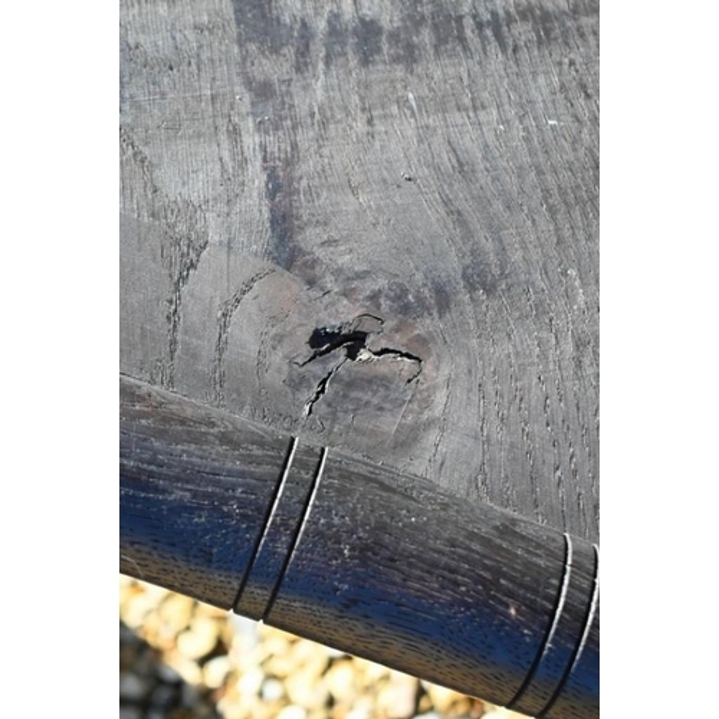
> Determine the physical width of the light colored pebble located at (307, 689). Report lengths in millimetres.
18 millimeters.
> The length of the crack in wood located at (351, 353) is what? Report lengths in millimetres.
37 millimeters.
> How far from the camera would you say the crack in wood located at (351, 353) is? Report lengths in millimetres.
475 millimeters.
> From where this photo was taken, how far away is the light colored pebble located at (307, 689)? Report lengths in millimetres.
747 millimeters.
